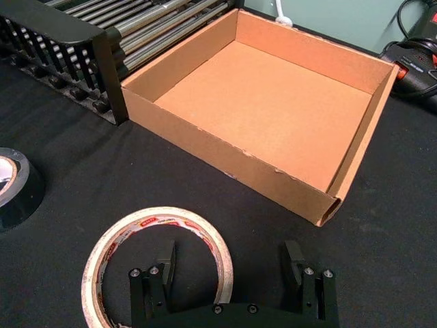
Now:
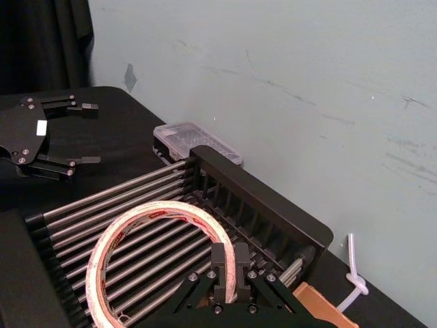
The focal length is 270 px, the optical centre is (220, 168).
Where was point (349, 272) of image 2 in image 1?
[278, 16]
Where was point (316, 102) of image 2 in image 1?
out of view
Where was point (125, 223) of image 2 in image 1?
moved
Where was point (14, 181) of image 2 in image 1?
out of view
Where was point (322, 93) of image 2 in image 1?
out of view
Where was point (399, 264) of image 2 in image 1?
out of view
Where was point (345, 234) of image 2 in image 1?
out of view
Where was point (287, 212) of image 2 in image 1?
out of view
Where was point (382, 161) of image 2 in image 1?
out of view
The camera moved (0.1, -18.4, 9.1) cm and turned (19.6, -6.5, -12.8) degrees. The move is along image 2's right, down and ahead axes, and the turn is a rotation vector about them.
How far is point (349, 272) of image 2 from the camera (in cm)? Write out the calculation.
Same point in image 1: (278, 16)
Lens distortion: small
With the camera's turn undone = (278, 16) rotated by (-19.6, 6.5, 12.8) degrees = (323, 136)
Parallax in y = 136 − 272 = -136 px
Pixels from centre = 136 − 168 = -32 px
Depth = (focal length × move down − pixels from centre × move ahead) ÷ parallax = (270 × (-18.4) − (-32) × 9.1) ÷ (-136) = (-4968 − (-291.2)) ÷ (-136) = -4676.8 ÷ (-136) = 34.4 cm
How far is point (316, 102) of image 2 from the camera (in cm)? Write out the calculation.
Same point in image 1: out of view, so can't triangulate
Depth ≈ 33.4 cm
